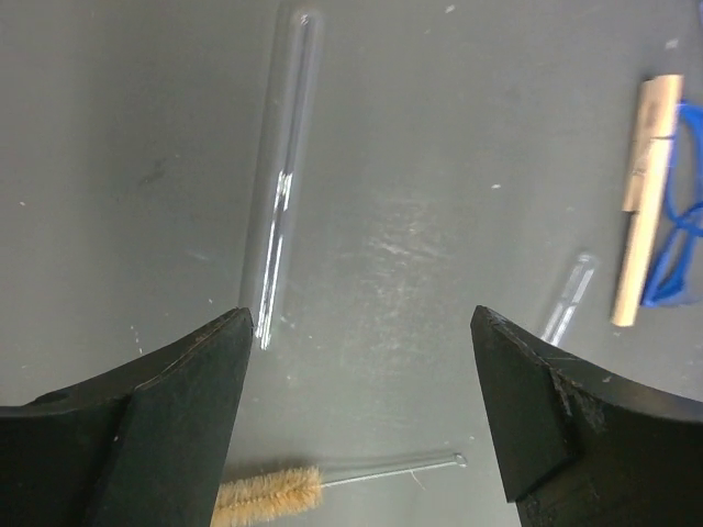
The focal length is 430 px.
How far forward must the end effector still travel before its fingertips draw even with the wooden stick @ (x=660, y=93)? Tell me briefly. 7.2 inches more.
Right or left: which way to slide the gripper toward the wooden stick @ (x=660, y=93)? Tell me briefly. right
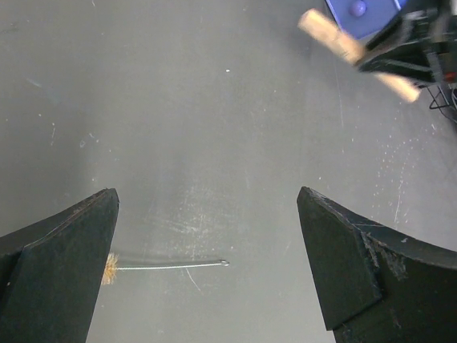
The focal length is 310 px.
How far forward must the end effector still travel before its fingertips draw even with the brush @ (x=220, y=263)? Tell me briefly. 1.4 inches more.
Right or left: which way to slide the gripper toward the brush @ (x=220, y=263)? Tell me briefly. right
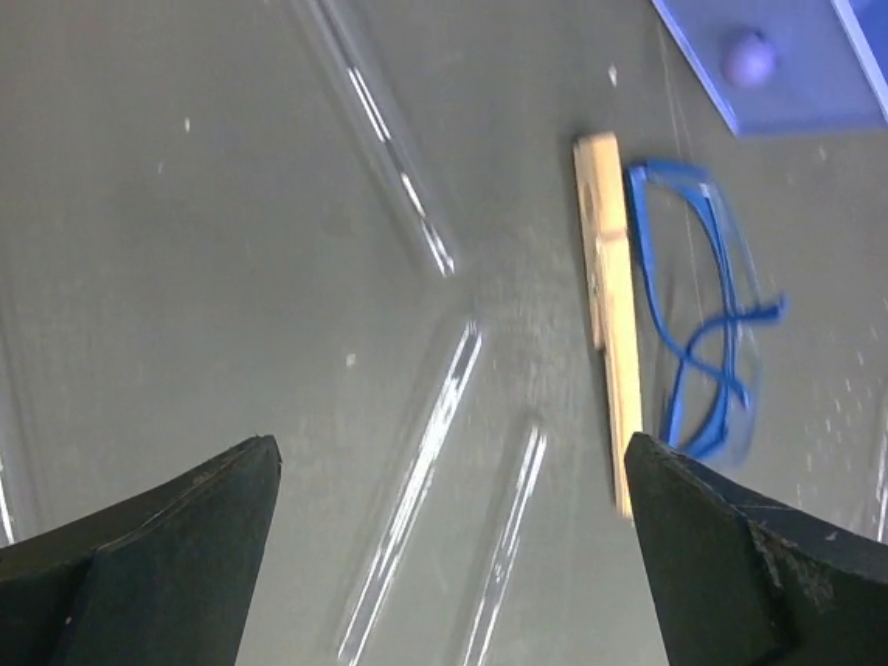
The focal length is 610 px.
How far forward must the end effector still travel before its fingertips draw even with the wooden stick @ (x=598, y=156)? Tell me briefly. 5.5 inches more.
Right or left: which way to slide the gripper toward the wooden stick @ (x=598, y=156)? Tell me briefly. right
